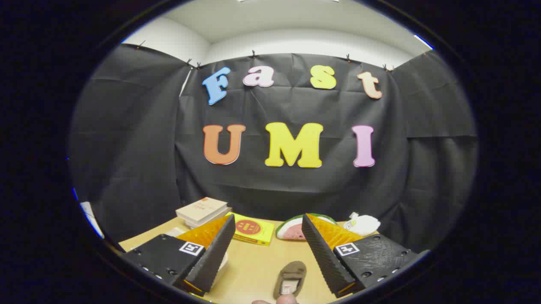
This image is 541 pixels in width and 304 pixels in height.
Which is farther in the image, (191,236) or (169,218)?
(169,218)

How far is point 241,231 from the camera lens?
0.511 metres

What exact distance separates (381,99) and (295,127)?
2.429 feet

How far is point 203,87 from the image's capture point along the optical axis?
100.8cm

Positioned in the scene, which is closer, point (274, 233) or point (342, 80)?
point (274, 233)

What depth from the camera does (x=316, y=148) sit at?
2.665ft

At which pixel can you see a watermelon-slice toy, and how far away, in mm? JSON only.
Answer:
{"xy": [293, 229], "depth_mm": 515}

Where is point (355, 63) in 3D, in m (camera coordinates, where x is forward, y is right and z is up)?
(0.748, 0.713, 0.868)

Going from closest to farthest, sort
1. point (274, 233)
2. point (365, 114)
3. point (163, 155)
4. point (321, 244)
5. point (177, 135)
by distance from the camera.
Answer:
point (321, 244), point (274, 233), point (365, 114), point (163, 155), point (177, 135)

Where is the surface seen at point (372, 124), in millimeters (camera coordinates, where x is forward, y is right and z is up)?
(735, 694, 218)

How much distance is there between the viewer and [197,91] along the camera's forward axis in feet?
3.292

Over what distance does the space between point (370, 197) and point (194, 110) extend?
5.137 ft

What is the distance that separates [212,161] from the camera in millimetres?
924

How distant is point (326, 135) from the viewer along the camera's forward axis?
0.802 meters

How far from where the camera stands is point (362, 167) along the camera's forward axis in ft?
2.456

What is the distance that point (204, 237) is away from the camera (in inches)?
3.39

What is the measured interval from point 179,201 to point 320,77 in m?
1.571

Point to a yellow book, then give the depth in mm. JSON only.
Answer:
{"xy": [252, 229], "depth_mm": 539}

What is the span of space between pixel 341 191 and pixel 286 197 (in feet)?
1.188

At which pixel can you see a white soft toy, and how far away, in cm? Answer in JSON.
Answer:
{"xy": [362, 224], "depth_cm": 45.0}

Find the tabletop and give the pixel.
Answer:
[253,267]
